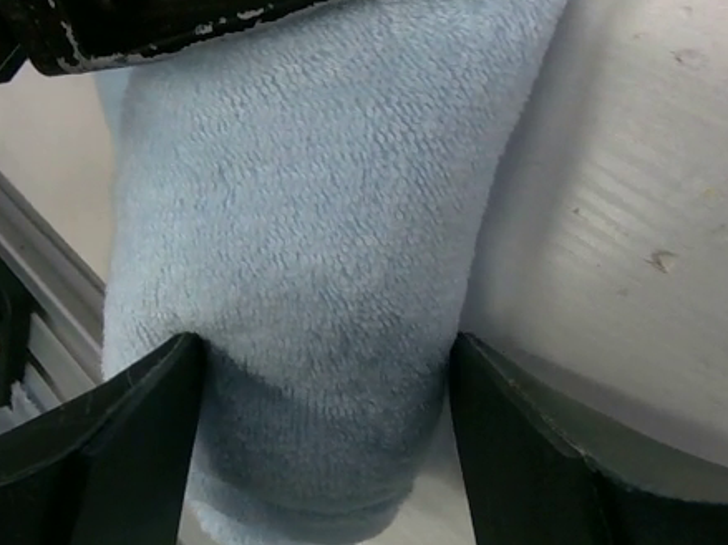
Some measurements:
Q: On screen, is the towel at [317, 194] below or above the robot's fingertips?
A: In the shot, the towel at [317, 194] is above the robot's fingertips.
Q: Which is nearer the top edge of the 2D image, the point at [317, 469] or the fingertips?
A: The fingertips are nearer the top of the 2D image than the point at [317, 469].
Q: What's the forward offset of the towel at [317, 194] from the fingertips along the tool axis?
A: About 0.7 cm, forward only.
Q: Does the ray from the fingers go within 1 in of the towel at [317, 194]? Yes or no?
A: no
